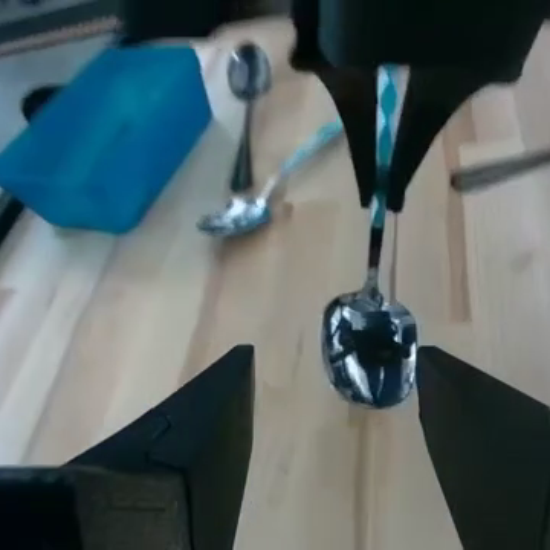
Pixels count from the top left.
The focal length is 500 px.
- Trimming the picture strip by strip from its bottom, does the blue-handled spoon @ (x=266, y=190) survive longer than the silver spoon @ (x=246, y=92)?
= no
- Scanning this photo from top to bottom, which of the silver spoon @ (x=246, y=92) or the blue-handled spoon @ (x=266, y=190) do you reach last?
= the blue-handled spoon
